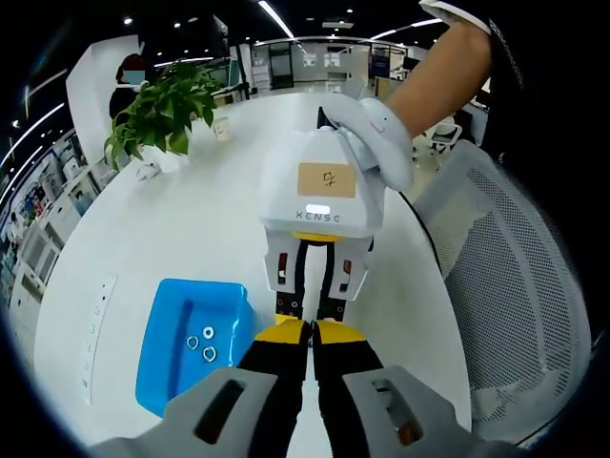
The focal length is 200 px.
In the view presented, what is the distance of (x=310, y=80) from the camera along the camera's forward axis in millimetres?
4937

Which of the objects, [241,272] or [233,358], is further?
[241,272]

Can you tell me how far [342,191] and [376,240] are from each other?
0.224 metres

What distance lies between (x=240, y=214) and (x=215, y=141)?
48.8 centimetres

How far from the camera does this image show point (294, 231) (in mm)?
99

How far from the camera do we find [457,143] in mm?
241

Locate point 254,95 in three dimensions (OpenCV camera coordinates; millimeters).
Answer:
(-1689, -4080, 4968)

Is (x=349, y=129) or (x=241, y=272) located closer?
(x=349, y=129)

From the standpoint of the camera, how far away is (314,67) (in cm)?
457.0

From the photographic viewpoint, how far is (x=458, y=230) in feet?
0.854

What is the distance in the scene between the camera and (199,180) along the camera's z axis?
0.455 m

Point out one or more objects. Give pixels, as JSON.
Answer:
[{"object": "mesh chair", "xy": [515, 287]}]

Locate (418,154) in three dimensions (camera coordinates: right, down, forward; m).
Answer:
(1.321, -0.920, 2.054)

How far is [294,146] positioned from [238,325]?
0.164 metres

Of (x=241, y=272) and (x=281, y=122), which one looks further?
(x=281, y=122)

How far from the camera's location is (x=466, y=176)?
24.2cm

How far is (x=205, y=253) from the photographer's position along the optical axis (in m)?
0.292

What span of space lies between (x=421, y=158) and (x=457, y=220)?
7.108 feet
